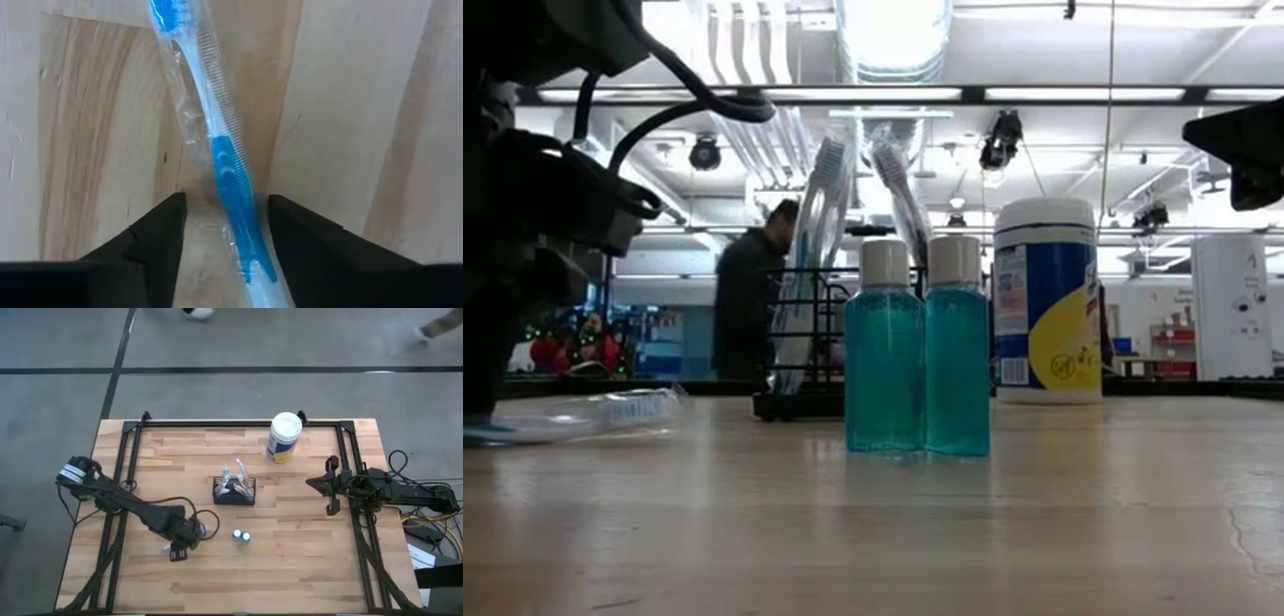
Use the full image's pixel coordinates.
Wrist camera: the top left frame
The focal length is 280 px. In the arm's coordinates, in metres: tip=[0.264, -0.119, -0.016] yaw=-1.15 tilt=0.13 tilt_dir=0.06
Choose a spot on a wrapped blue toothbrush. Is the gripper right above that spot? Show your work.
Wrapped blue toothbrush: pixel (219, 154)
Going straight down, the gripper lands at: (227, 205)
Gap right in the image ≈ -0.004 m
Gap up in the image ≈ 0.023 m
Image right, in the arm's axes = (cos(yaw), sin(yaw)) = (cos(-1.15), sin(-1.15)) = (0.408, -0.913)
Image up, in the arm's axes = (-sin(yaw), cos(yaw)) = (0.913, 0.408)
Move = gap right × image right + gap up × image up = -0.004 × (0.408, -0.913) + 0.023 × (0.913, 0.408) = (0.019, 0.013) m
New position = tip + move = (0.264, -0.119) + (0.019, 0.013) = (0.283, -0.106) m
Length of the move = √(0.019² + 0.013²) = 0.023 m
Lined up (within 0.02 m)? 0.023 ≥ 0.02, so no
